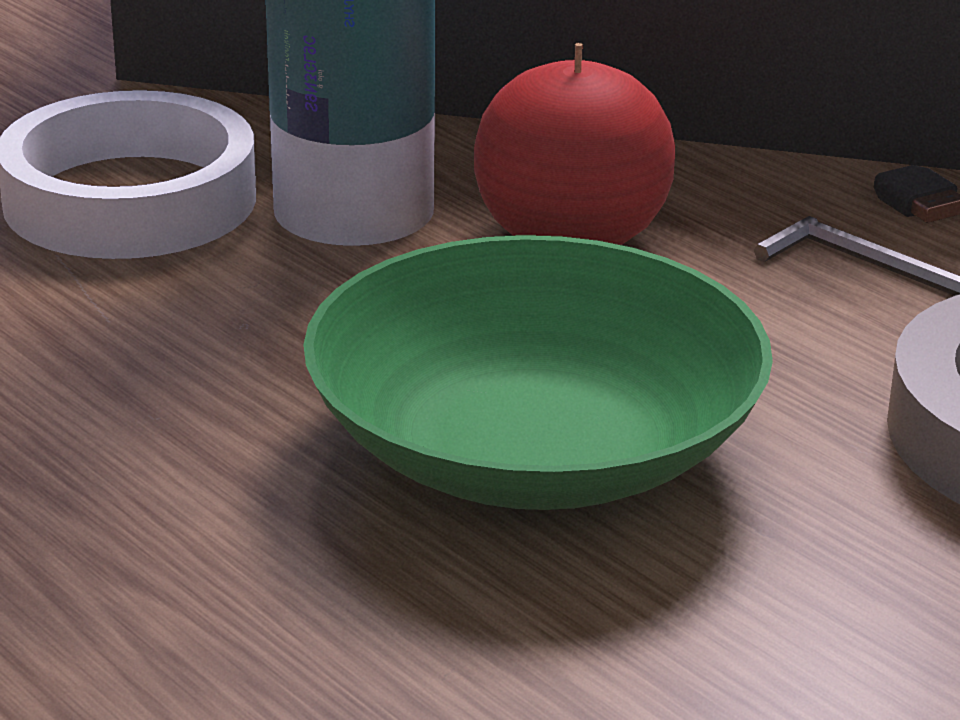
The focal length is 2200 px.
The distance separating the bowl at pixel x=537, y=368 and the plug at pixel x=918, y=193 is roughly 19.0 cm.
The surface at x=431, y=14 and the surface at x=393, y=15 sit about 2.2 cm from each other.
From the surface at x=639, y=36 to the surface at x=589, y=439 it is 23.9 cm.
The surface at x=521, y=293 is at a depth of 72.6 cm.
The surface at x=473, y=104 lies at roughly 89.4 cm from the camera.
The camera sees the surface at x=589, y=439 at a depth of 68.1 cm.
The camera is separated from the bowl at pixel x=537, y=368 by 71.7 cm.
